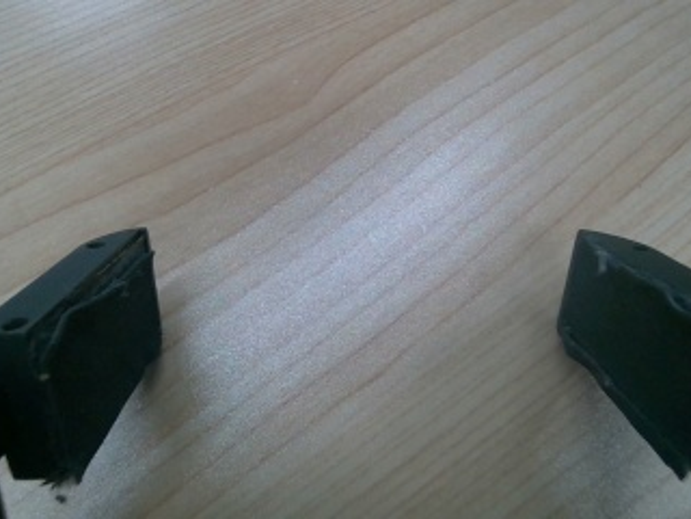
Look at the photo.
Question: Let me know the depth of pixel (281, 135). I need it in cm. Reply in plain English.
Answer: Somewhere near 14.3 centimeters.

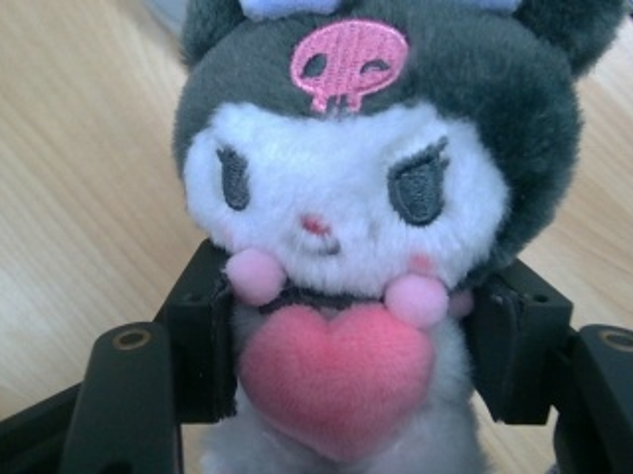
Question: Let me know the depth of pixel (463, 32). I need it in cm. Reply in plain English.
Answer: Somewhere near 6.2 centimeters.

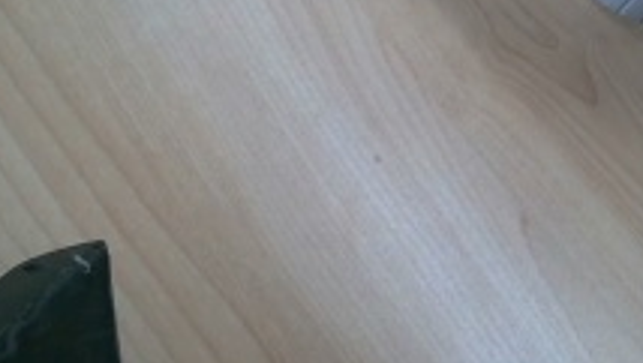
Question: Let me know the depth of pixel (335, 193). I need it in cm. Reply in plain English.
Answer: Somewhere near 22.3 centimeters.

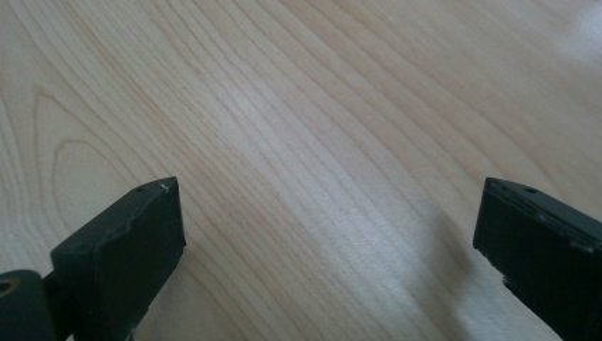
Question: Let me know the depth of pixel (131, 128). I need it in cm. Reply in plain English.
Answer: Somewhere near 12.0 centimeters.

